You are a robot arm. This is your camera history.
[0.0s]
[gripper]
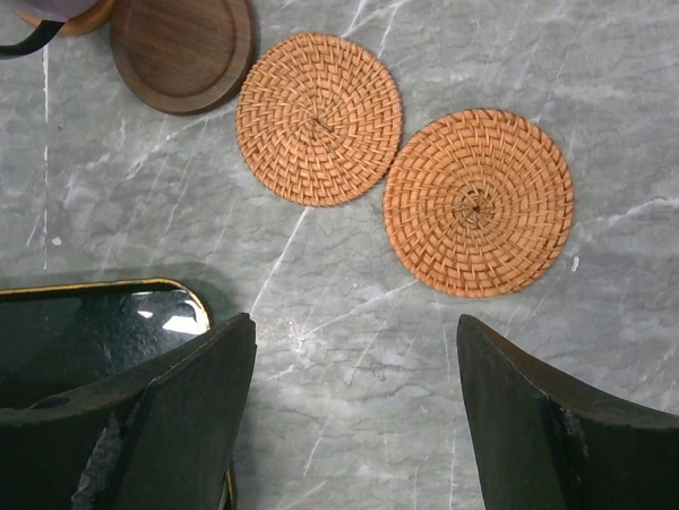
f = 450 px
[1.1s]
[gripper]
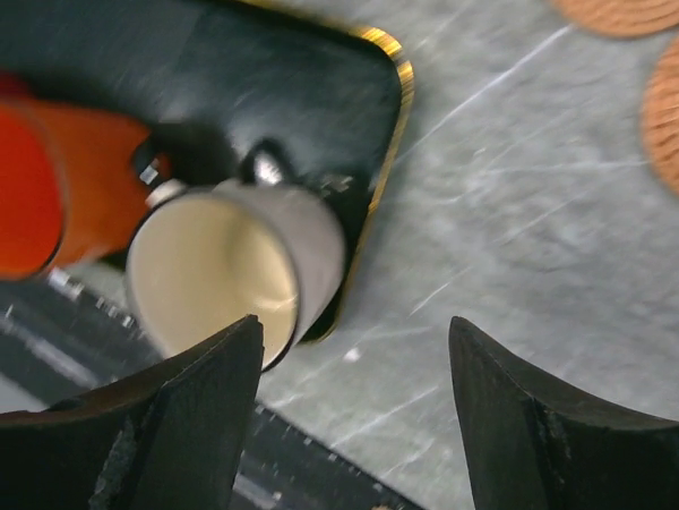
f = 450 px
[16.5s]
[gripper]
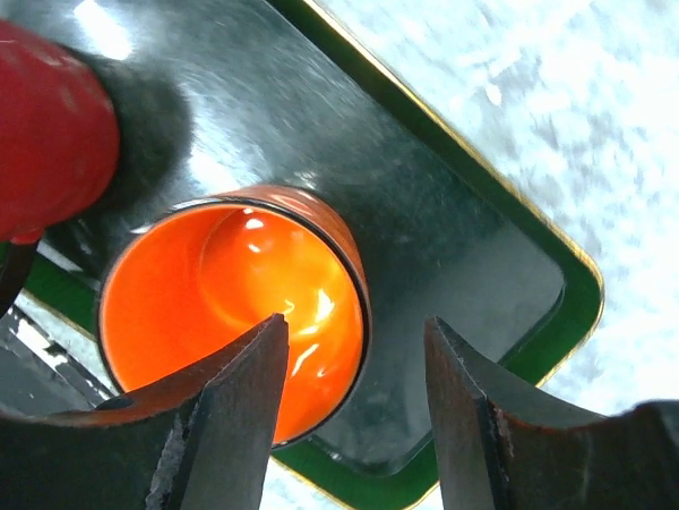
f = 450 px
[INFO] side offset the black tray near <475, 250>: right by 6 cm
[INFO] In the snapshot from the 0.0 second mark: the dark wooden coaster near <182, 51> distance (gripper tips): 21 cm
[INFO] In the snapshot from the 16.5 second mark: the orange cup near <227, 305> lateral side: left
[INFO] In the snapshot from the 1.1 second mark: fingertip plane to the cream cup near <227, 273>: 8 cm
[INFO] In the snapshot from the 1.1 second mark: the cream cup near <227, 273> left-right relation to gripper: left
